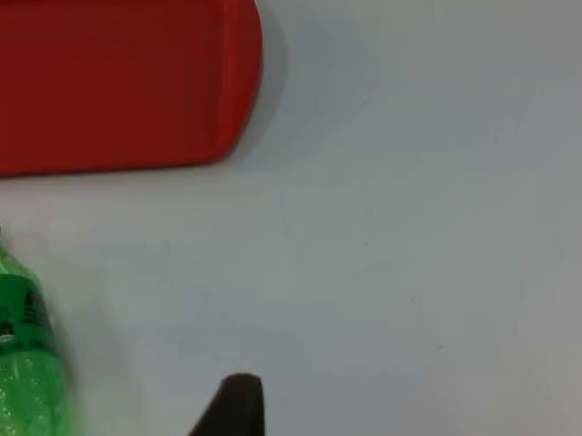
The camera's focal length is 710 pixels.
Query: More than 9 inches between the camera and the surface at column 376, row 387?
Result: Yes
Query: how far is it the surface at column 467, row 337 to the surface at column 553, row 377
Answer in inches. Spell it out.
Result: Two inches
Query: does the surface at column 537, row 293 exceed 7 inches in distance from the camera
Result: Yes
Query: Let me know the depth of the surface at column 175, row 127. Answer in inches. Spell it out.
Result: Twenty-three inches
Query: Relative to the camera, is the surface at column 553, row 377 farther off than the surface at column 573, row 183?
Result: No
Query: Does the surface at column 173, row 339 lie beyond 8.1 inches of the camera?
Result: Yes
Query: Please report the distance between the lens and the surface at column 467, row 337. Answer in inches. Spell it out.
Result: Seventeen inches
